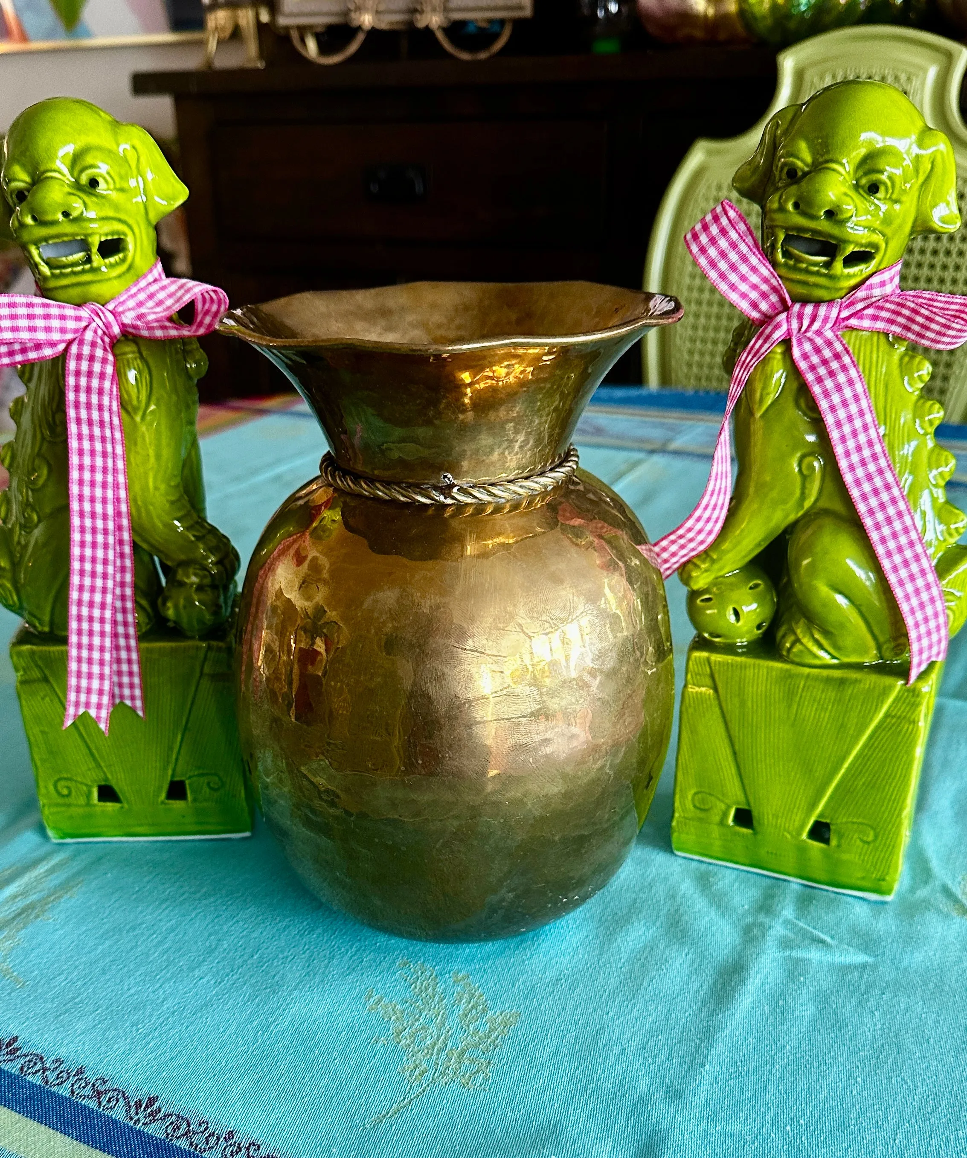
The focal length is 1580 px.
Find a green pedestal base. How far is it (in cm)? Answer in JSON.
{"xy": [800, 768], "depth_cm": 69.9}
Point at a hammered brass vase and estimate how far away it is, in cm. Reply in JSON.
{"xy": [455, 611], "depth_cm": 58.9}
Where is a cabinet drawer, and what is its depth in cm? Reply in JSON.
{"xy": [413, 183], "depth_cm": 186.2}
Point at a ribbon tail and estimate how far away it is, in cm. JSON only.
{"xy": [88, 529], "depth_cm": 66.9}
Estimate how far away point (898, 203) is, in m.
0.620
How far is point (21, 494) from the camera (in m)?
0.696
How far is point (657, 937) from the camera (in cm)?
67.2
